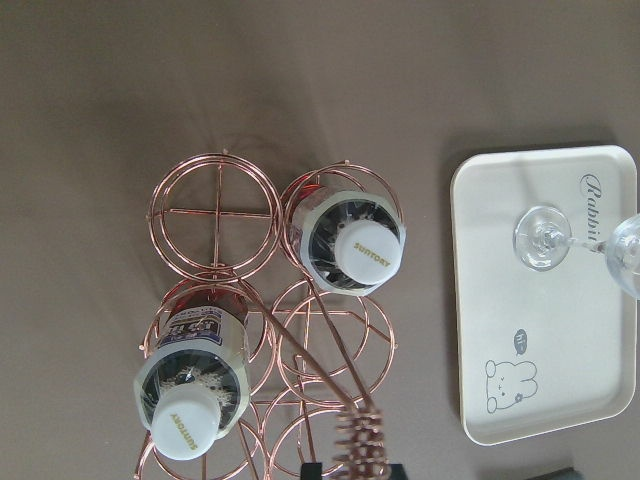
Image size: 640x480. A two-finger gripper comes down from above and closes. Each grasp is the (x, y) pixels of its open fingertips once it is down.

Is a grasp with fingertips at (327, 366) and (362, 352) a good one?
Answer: Yes

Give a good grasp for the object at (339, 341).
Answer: [[325, 356], [359, 344]]

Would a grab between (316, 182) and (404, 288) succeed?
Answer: Yes

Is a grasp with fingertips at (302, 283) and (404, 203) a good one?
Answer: Yes

